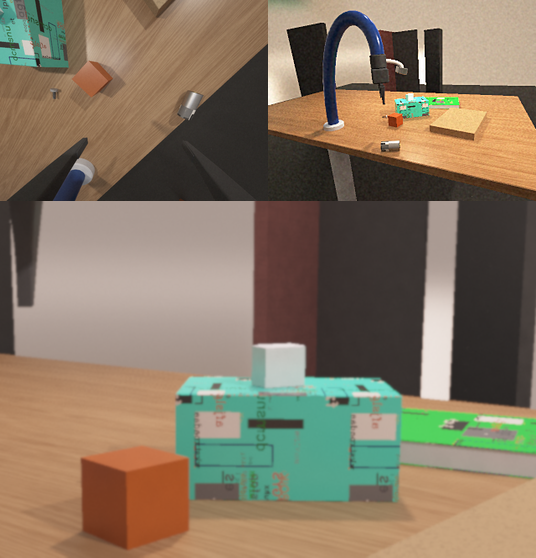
- Which one is more distant from the lens: the bolt near (x=54, y=93) or the block near (x=92, y=78)?
- The bolt.
- Say the depth of the battery near (x=189, y=104). (in millimeters)
- 216 millimetres.
- Compute the depth of the box near (x=32, y=33) in camera coordinates. (in millimeters)
- 139 millimetres.
- So how far is the box near (x=32, y=33) from the battery near (x=189, y=104), in millimeters?
- 289 millimetres.
- I want to know how far the spot at pixel (x=162, y=27) is from the camera. (in millimeters)
- 199 millimetres.
- i need the depth for the spot at pixel (x=37, y=39)
(in millimeters)
- 146 millimetres.
- Report the depth difference of the spot at pixel (x=85, y=96) with respect to the spot at pixel (x=125, y=38). (in millimeters)
- 37 millimetres.
- Tell me whether the spot at pixel (x=116, y=138) is closer to the camera than the spot at pixel (x=49, y=26).
- No.
